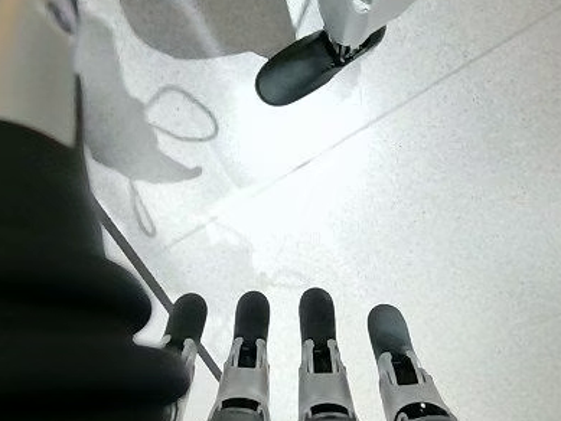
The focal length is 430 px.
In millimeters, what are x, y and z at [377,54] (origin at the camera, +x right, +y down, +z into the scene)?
(110, -178, 517)

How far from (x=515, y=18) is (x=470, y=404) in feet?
1.65

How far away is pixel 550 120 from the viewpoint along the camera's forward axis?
0.54 metres

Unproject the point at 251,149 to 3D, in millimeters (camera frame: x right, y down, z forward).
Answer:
(-36, -74, 526)

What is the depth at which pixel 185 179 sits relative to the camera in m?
0.53

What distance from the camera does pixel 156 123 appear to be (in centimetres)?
51.2

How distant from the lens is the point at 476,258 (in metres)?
0.57

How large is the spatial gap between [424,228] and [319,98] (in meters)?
0.21

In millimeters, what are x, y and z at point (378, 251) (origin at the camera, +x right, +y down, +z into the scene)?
(126, 54, 559)

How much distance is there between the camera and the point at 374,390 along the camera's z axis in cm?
59.7

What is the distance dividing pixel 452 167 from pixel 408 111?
89 mm

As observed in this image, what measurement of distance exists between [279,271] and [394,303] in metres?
0.16

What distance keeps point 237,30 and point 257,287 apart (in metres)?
0.31

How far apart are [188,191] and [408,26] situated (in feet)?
1.04

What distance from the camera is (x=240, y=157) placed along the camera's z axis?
0.53 metres

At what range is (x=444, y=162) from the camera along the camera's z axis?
54.5cm

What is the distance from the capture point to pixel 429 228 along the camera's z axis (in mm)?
558

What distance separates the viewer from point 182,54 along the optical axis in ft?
1.64
